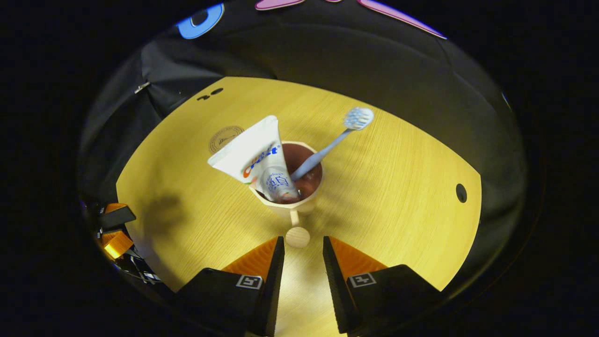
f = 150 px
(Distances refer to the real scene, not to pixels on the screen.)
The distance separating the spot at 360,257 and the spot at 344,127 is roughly 27 centimetres.
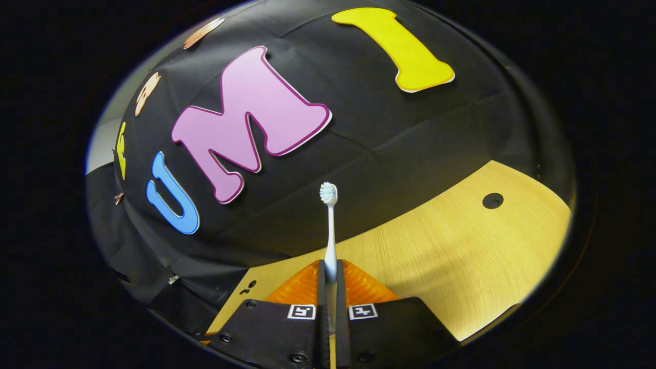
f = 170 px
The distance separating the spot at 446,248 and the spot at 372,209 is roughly 21 centimetres.
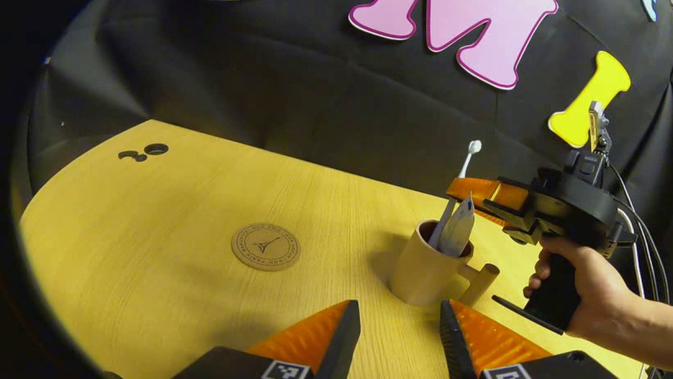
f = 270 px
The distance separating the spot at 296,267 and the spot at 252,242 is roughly 7 centimetres.
